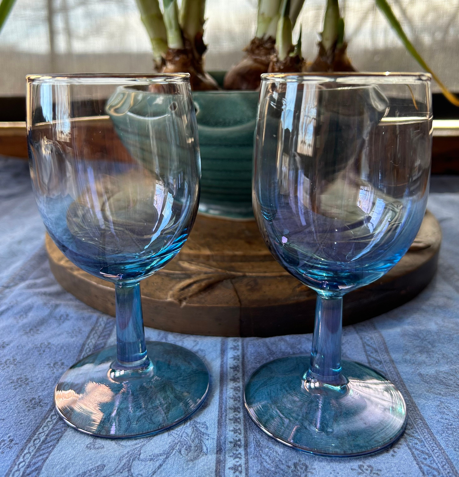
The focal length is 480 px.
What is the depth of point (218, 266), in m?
0.387
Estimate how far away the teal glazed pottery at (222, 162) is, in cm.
45.3
